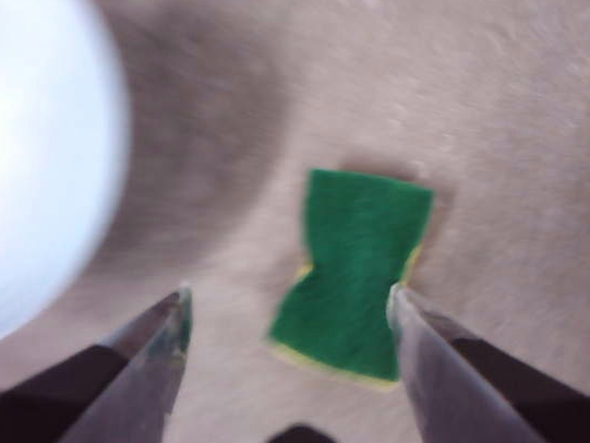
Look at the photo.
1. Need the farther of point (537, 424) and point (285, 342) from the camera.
That would be point (285, 342).
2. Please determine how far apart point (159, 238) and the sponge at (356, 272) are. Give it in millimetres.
131 mm or so.
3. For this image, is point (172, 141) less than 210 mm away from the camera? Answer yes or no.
No.
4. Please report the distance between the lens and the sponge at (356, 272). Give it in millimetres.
The depth is 251 mm.
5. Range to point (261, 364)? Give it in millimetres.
Estimated at 281 mm.
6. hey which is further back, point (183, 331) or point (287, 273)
It's point (287, 273).
